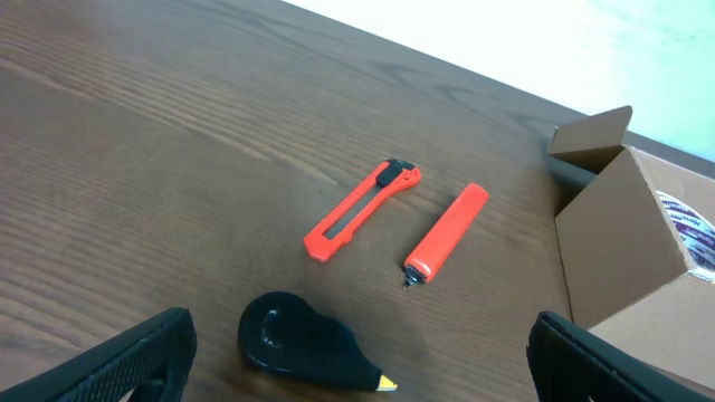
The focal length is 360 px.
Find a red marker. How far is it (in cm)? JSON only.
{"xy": [428, 256], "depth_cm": 25.6}
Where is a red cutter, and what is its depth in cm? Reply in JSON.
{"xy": [396, 174], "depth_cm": 32.6}
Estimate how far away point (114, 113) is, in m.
0.305
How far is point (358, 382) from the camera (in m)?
0.203
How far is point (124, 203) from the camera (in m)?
0.251
